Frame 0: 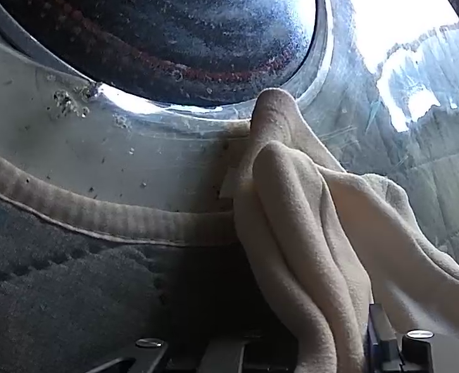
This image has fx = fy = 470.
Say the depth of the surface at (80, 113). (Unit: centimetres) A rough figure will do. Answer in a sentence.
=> The depth is 14 cm.
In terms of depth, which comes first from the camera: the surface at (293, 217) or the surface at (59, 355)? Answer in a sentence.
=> The surface at (59, 355) is the nearer one.
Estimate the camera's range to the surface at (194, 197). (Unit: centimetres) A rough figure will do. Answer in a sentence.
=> The depth is 16 cm.
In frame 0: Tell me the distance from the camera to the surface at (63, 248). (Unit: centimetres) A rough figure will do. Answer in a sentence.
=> That's 12 cm.
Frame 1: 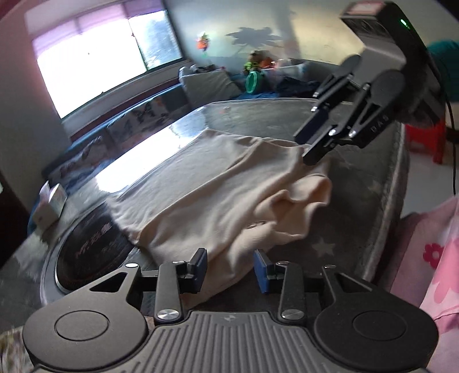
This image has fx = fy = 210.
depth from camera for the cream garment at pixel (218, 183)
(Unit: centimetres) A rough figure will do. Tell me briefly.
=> 28 cm or so.
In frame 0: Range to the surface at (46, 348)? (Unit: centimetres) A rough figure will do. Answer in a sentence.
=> That's 11 cm.
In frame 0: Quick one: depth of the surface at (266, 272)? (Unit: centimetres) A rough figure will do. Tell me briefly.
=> Close to 13 cm.
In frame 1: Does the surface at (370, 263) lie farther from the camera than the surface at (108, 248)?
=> nope
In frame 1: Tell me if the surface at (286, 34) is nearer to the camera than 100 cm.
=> nope
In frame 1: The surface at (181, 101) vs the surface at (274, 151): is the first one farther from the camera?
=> yep
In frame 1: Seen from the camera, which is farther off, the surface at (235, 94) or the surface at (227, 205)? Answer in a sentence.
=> I'd go with the surface at (235, 94).
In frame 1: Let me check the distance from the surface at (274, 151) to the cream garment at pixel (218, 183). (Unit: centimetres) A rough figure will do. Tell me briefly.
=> Estimated: 10 cm.
